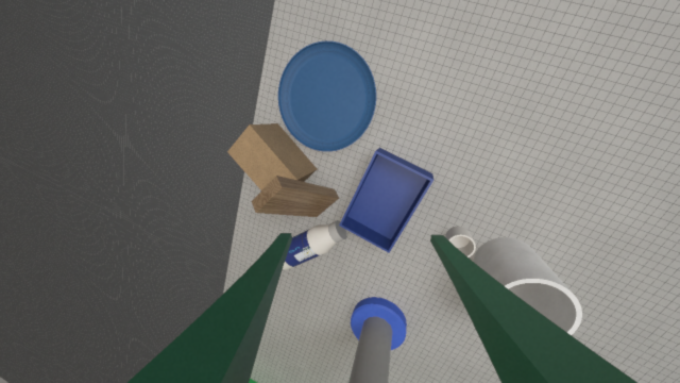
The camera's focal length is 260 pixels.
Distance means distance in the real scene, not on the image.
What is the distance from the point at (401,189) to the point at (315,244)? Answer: about 14.5 cm
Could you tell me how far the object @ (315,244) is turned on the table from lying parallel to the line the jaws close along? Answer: about 32°
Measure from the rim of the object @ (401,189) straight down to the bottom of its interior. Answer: about 3.4 cm
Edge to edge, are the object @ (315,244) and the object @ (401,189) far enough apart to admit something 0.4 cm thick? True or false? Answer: true
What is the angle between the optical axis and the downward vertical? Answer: about 23°
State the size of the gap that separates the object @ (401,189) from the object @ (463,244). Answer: about 5.6 cm
